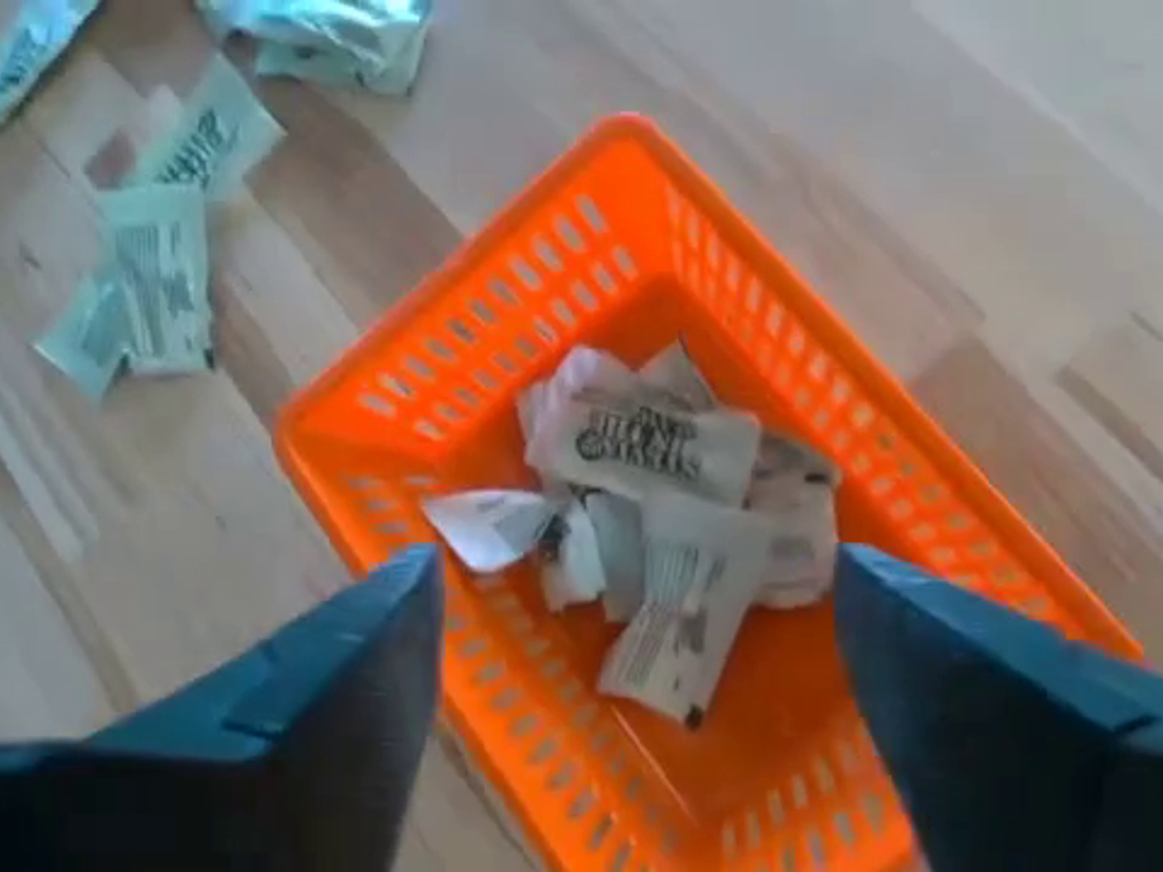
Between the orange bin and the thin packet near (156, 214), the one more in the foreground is the orange bin.
